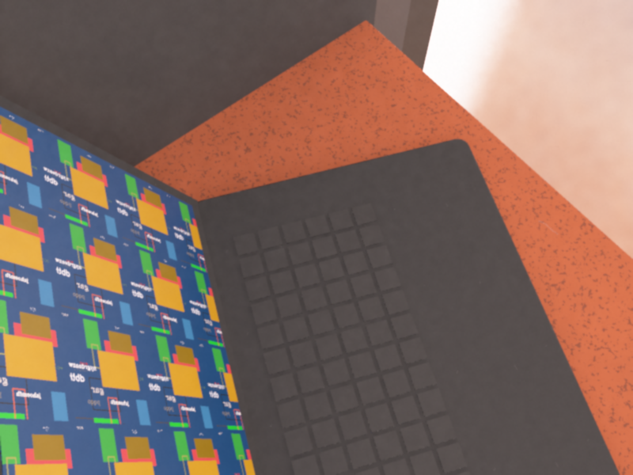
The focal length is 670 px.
The camera's distance to the point at (308, 436) comes out to 17.8 inches.
When the point at (399, 29) and the point at (411, 335) are compared by distance to the camera, the closer is the point at (411, 335).
Along the camera's viewing axis, the point at (28, 183) is 14.3 inches out.
Along the camera's viewing axis, the point at (61, 179) is 15.3 inches out.
